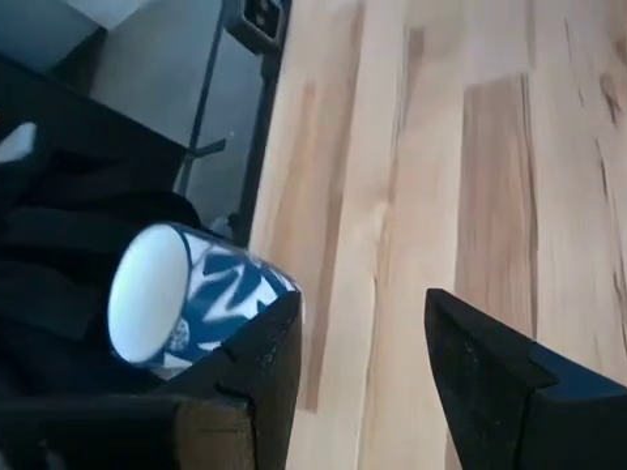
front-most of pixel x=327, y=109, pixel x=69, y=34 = pixel x=327, y=109
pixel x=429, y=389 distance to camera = 232 mm
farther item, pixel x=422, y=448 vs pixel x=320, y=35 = pixel x=320, y=35
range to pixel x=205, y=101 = 2314 mm
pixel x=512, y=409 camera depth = 64 mm
